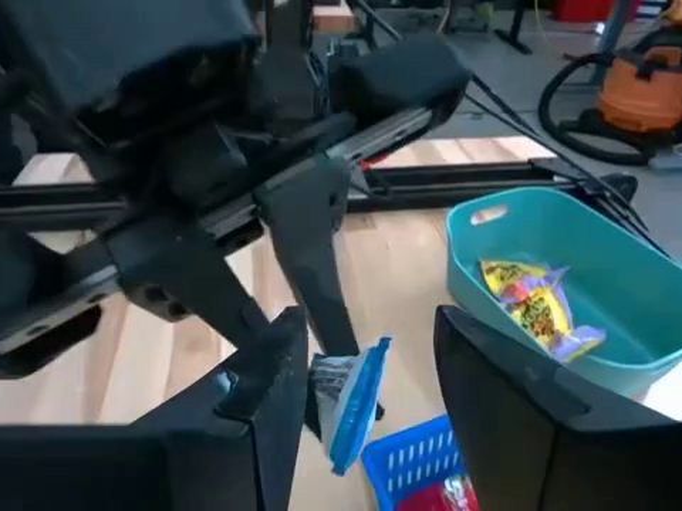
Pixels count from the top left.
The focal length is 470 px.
Query: What's the remaining forward stroke to the blue basket at (412, 459)?
[a] 20 centimetres [b] 13 centimetres
Result: [b] 13 centimetres
Query: Sideways, where's the blue basket at (412, 459) compared to the fingertips?
[a] right by 4 centimetres [b] left by 4 centimetres
Result: [a] right by 4 centimetres
Query: Where is the blue basket at (412, 459) vertically relative to where my hand is pointing, in the wrist camera image?
[a] down by 17 centimetres [b] up by 17 centimetres
Result: [a] down by 17 centimetres
